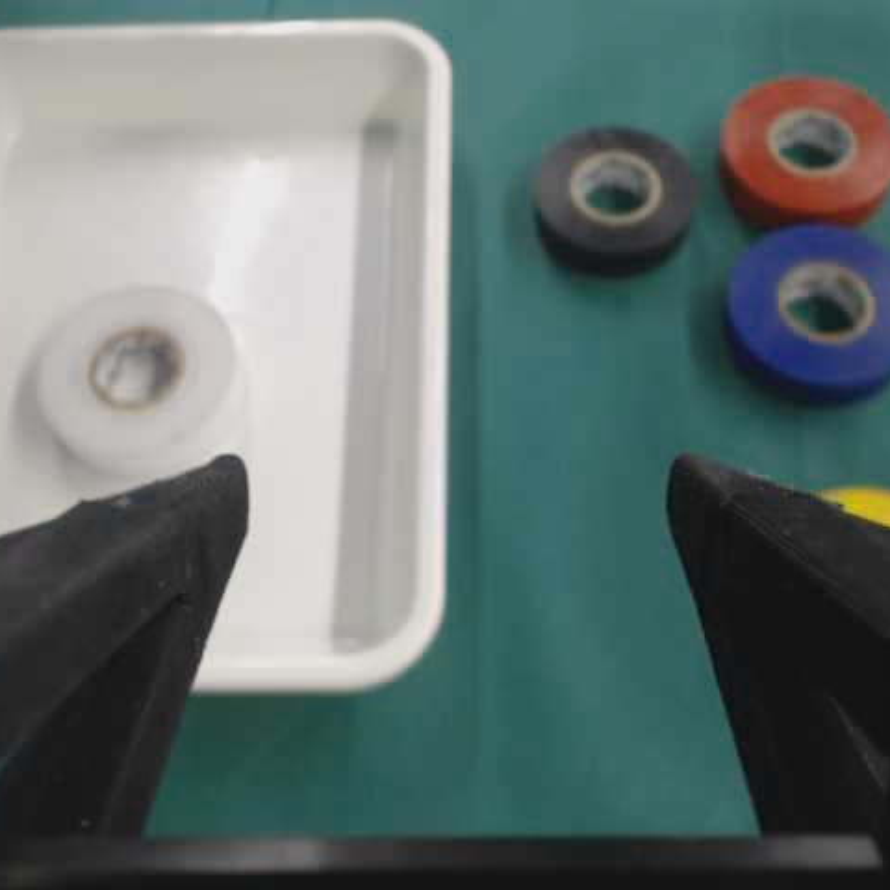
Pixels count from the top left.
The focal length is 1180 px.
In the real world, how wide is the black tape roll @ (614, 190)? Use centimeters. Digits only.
6.4
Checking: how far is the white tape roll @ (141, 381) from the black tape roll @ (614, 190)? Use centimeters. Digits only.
21.3
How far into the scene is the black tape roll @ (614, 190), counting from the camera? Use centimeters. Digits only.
50.5
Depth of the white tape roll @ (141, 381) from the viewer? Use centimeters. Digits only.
45.9
